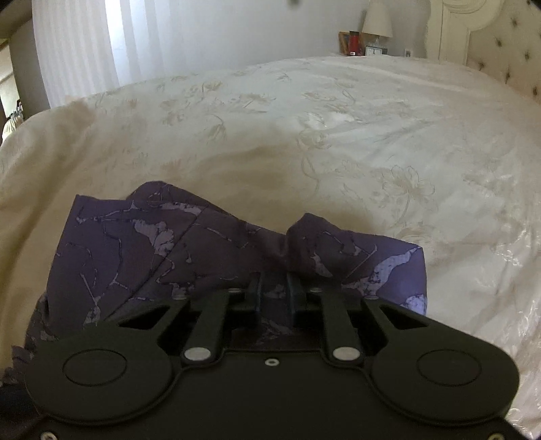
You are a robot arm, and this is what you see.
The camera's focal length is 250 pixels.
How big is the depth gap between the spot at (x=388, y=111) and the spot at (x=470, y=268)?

20.6 centimetres.

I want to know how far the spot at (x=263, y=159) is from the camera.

23.8 centimetres.

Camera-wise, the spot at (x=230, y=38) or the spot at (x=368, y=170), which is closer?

The spot at (x=368, y=170).

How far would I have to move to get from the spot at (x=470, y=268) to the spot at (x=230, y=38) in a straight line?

140.3 centimetres.

